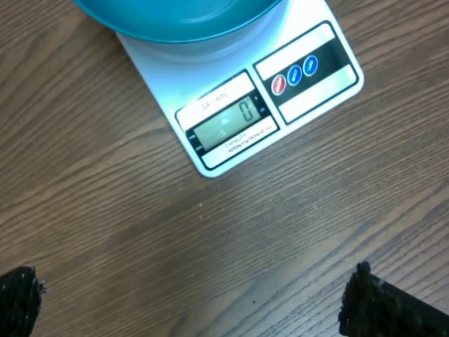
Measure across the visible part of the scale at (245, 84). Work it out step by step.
Physical span ≈ 15.1 cm
Edge pixels: (162, 109), (329, 10)
Span in pixels = sqrt((329 - 162)^2 + (109 - 10)^2) = 194 px
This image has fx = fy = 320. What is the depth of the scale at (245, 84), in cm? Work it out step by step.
Depth = focal length * physical span / span in pixels = 320 * 15.1 / 194 = 24.9 cm
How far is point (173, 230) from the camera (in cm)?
28.3
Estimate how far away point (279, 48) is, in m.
0.251
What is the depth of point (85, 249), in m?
0.289
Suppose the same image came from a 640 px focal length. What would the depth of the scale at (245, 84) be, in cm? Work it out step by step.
Depth = focal length * physical span / span in pixels = 640 * 15.1 / 194 = 49.8 cm
